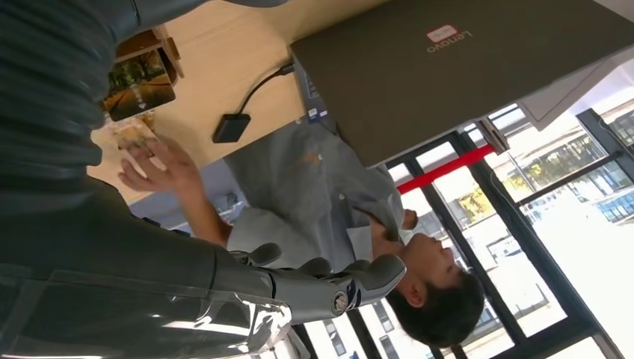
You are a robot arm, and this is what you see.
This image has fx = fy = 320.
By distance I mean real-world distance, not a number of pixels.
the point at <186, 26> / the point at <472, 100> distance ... 13.4 inches
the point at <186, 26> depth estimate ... 15.1 inches
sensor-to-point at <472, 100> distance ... 13.4 inches
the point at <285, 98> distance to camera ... 23.8 inches
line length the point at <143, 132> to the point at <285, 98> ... 9.8 inches
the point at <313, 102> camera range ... 25.4 inches
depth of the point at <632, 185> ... 116.6 inches
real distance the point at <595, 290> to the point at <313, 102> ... 137.4 inches
